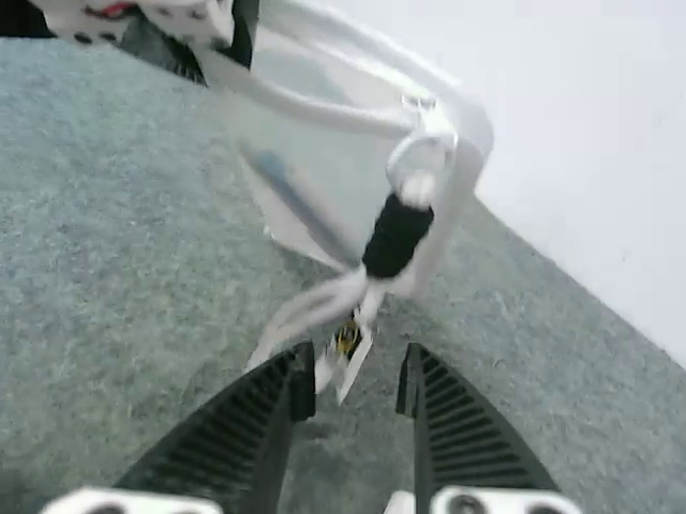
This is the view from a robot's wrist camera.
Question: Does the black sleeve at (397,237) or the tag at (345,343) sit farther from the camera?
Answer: That's the tag.

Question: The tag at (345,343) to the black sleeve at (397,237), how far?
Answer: About 8.1 cm, straight-line.

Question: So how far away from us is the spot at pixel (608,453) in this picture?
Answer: Approximately 34.6 cm.

